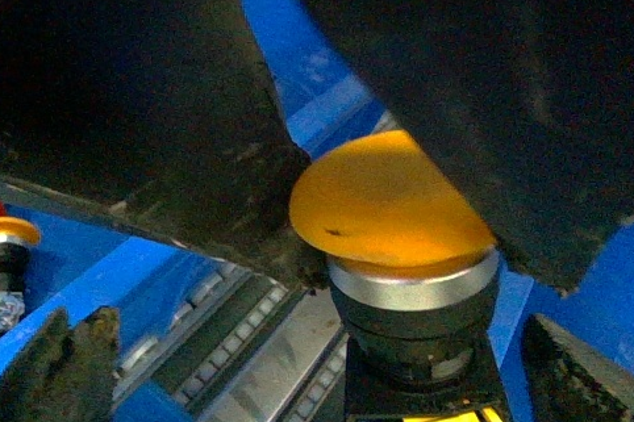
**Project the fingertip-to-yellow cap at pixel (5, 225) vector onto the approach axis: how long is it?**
about 195 mm

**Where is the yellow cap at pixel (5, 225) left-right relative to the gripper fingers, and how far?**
175 mm to the left

